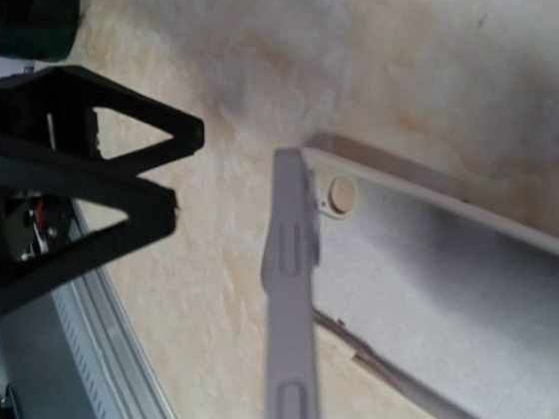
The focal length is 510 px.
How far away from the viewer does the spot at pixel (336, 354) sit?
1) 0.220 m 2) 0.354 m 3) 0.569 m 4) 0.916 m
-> 1) 0.220 m
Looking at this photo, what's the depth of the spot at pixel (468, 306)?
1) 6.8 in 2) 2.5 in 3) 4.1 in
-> 1) 6.8 in
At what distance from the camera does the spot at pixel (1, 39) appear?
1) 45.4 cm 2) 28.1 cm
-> 1) 45.4 cm
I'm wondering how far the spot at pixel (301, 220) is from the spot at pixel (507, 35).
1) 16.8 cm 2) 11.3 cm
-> 2) 11.3 cm
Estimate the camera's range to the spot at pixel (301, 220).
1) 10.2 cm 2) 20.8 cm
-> 1) 10.2 cm
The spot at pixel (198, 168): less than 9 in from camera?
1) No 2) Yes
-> 1) No
